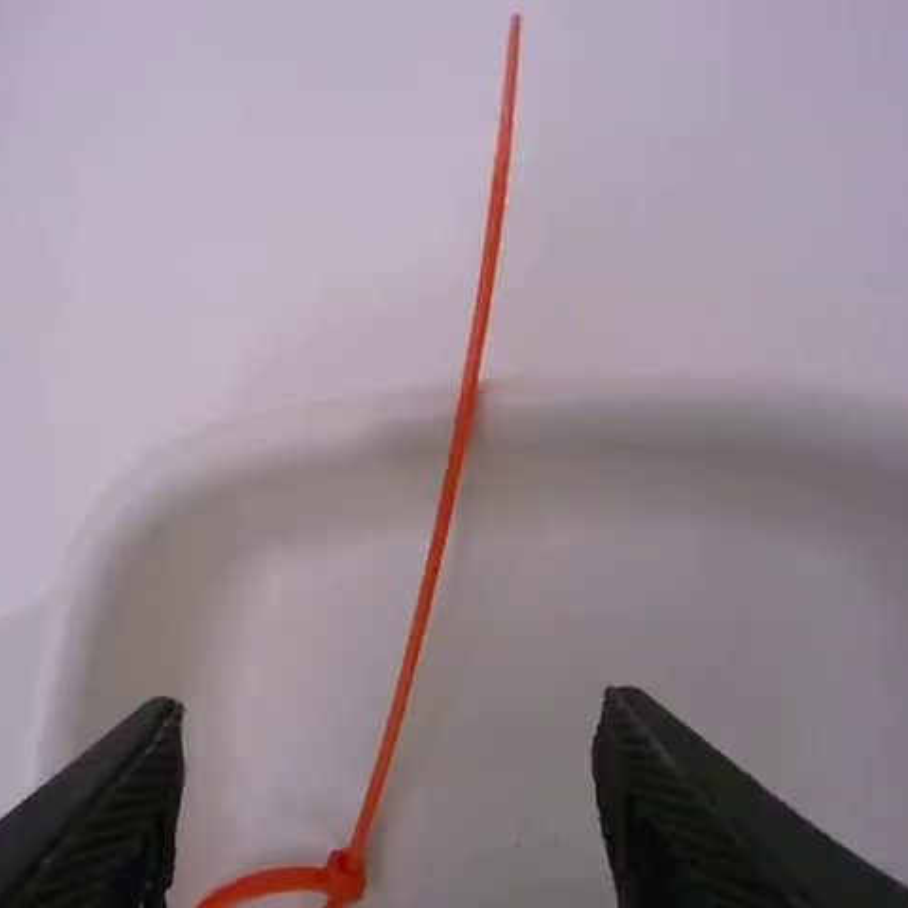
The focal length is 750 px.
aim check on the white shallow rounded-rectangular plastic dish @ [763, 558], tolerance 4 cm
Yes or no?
No.
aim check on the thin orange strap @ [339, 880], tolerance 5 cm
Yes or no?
No.
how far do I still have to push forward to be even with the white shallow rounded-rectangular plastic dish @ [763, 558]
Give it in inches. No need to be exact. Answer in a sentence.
For the fingertips to be even with the white shallow rounded-rectangular plastic dish @ [763, 558], the arm must advance 3 in.
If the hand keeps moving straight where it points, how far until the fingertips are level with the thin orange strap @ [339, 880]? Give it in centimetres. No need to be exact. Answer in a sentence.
The forward offset of the thin orange strap @ [339, 880] from the gripper's fingertips along the gripper's axis is 4 cm.
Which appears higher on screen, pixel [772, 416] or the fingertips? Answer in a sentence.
Pixel [772, 416] is higher in the 2D image.
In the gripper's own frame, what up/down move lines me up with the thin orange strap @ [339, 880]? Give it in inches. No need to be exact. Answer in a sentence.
For the arm to point straight at the thin orange strap @ [339, 880], its up/down shift in the gripper's frame is 3 in down.
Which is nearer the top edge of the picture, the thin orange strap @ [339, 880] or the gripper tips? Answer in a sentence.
The gripper tips are closer to the top edge than the thin orange strap @ [339, 880].
